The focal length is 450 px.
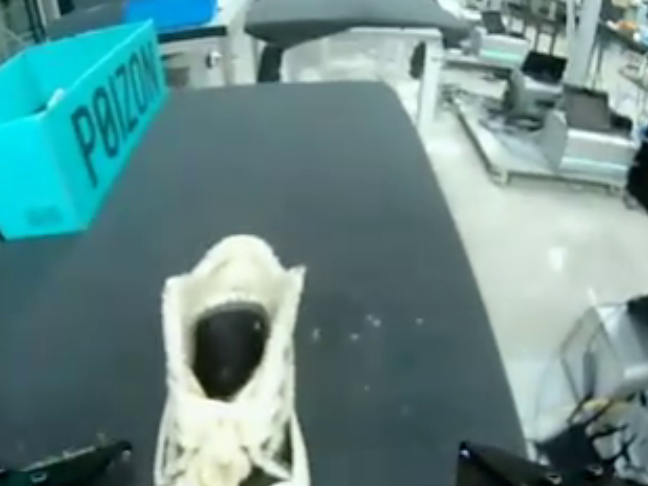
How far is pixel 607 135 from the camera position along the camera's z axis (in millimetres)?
1732

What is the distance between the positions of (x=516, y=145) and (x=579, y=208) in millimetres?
442

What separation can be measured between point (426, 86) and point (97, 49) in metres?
1.13

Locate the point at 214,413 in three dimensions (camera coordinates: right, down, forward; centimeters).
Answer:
(-5.6, 8.9, 21.4)

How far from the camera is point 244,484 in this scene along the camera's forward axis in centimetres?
21.6

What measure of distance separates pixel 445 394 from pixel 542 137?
6.243 ft

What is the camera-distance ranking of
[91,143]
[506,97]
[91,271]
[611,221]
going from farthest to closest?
[506,97]
[611,221]
[91,143]
[91,271]

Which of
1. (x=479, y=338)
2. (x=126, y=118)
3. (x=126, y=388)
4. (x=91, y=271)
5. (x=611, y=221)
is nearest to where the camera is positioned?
(x=126, y=388)

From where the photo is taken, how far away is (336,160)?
0.57 meters

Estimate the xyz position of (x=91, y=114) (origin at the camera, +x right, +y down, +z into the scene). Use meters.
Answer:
(-0.278, -0.165, 0.473)

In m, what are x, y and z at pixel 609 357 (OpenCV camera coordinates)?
(0.658, 0.237, 0.839)

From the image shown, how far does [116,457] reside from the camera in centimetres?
8.3

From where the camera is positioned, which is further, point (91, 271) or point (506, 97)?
point (506, 97)

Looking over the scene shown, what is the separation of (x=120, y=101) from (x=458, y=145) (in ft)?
6.00

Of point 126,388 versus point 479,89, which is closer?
point 126,388

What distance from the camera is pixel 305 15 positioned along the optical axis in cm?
130.2

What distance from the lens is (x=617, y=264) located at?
1510 mm

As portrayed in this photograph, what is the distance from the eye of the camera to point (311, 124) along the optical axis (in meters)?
0.65

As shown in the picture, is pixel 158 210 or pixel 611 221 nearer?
pixel 158 210

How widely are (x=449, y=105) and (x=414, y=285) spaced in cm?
232.7

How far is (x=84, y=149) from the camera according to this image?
46.1 cm

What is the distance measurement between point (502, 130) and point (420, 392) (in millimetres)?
2105

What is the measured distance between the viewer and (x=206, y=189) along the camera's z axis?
1.699 ft
